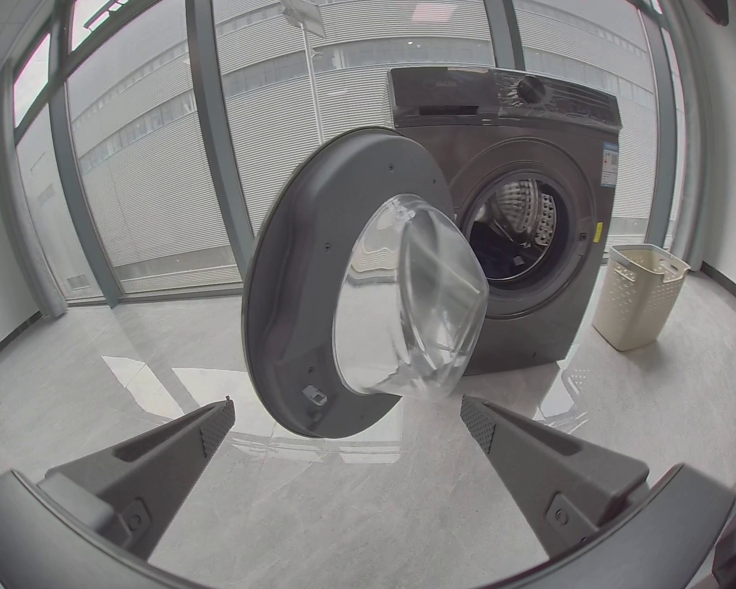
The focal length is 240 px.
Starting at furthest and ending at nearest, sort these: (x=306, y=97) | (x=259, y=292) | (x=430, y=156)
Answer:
(x=306, y=97) → (x=430, y=156) → (x=259, y=292)

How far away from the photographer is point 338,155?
20.0 cm

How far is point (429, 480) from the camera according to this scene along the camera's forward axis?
50.4 centimetres

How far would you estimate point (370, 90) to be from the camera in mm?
918

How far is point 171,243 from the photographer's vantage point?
4.202ft

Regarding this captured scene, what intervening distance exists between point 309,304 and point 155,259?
1.866 metres

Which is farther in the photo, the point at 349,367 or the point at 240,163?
the point at 240,163

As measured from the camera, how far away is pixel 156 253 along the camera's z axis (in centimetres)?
131.5

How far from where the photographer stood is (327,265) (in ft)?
0.688

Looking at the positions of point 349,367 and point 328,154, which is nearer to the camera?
point 328,154

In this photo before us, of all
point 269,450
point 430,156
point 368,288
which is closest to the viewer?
point 368,288

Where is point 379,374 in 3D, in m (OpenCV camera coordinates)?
(0.014, 0.088, 0.259)

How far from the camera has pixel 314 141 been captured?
1.042 meters

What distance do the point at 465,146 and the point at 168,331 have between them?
5.146ft

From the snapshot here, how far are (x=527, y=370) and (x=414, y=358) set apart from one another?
737mm

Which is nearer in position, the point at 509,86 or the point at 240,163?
the point at 509,86

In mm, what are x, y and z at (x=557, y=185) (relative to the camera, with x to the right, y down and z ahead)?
(440, -240, 448)

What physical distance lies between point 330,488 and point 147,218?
181.3cm

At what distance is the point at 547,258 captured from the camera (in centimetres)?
60.1

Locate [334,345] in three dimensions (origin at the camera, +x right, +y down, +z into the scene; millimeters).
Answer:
(-34, 53, 246)

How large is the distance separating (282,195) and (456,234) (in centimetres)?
25.8

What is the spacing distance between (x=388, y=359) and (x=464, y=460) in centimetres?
51.3

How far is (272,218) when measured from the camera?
0.593 ft
